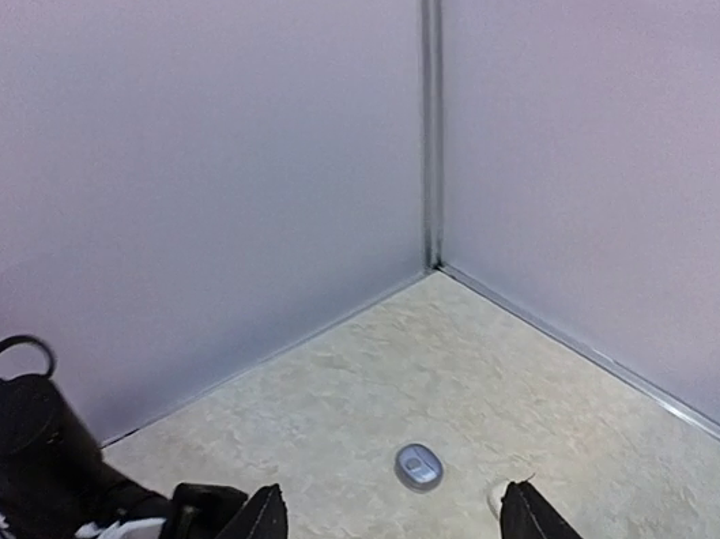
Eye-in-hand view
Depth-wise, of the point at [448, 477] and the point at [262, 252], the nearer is the point at [448, 477].
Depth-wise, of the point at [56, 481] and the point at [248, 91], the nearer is the point at [56, 481].
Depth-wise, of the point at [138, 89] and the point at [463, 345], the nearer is the point at [138, 89].
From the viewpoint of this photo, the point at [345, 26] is 613 mm away.
